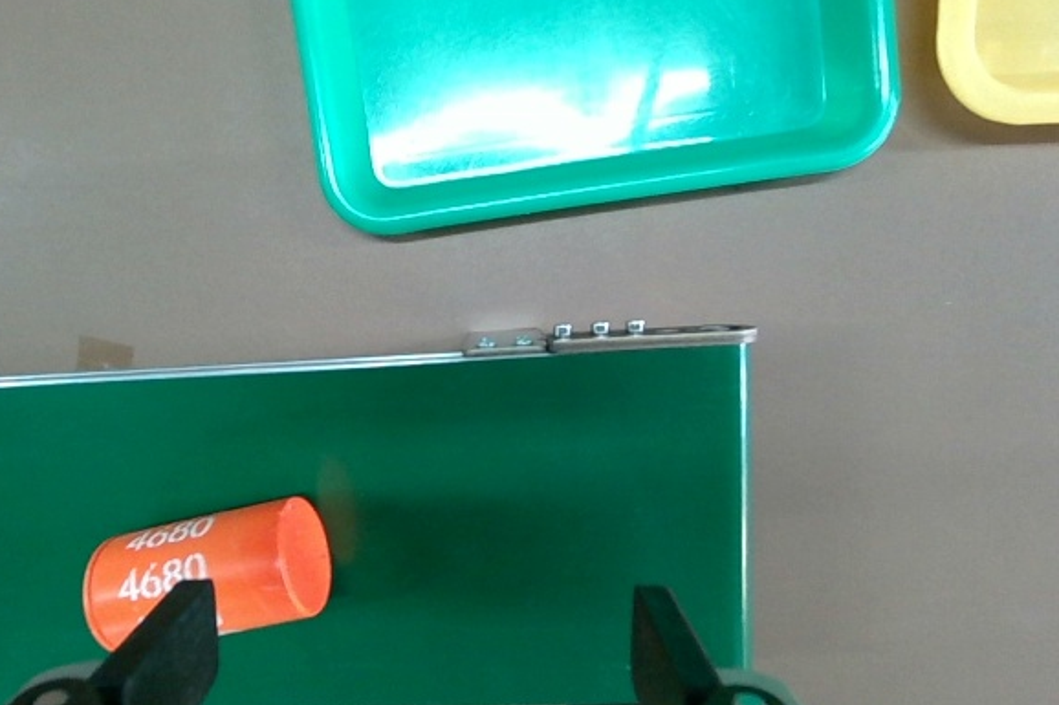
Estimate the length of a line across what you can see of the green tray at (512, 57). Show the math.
Real span ~ 25.4 cm
Edges: (305, 68), (896, 68)
Span in the image = 896 - 305 = 591 px
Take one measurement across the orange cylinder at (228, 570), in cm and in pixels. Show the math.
Real span ~ 9.2 cm
Edges: (82, 600), (328, 551)
Span in the image = sqrt((328 - 82)**2 + (600 - 551)**2) = 251 px
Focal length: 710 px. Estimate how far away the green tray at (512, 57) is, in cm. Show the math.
Depth = focal length * real span / span in the image = 710 * 25.4 / 591 = 30.5 cm
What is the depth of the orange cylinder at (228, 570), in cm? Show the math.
Depth = focal length * real span / span in the image = 710 * 9.2 / 251 = 26.0 cm
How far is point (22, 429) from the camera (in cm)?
29.3
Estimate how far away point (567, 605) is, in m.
0.291
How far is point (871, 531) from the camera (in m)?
0.348
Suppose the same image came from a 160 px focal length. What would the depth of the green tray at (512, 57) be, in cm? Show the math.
Depth = focal length * real span / span in the image = 160 * 25.4 / 591 = 6.9 cm
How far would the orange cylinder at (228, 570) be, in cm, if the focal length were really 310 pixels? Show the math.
Depth = focal length * real span / span in the image = 310 * 9.2 / 251 = 11.4 cm
